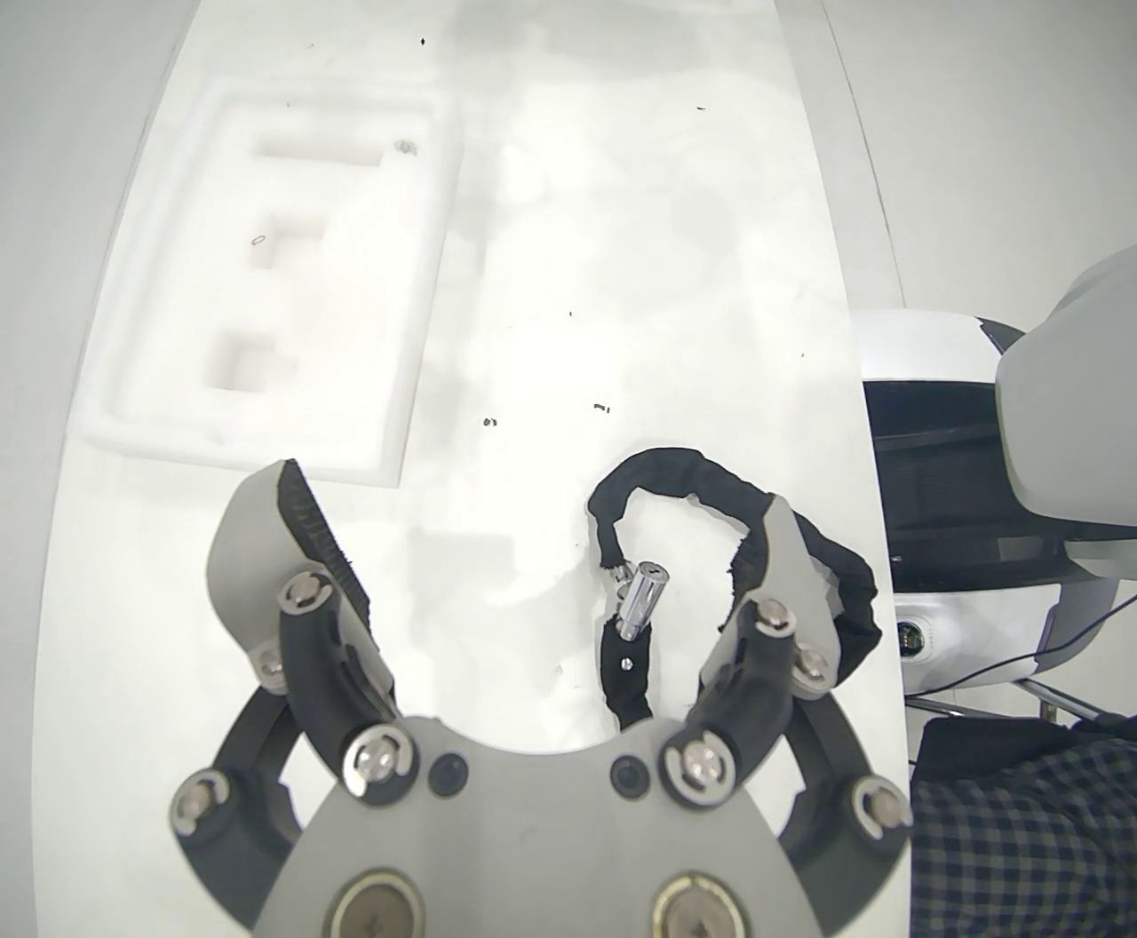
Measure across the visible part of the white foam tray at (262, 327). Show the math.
Physical size ≈ 22.0 cm
Edge pixels: (133, 244), (431, 302)
Size in the image = √((431 − 133)² + (302 − 244)²) = 304 px
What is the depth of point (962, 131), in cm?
119.3
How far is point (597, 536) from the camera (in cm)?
28.9
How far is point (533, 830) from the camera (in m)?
0.053
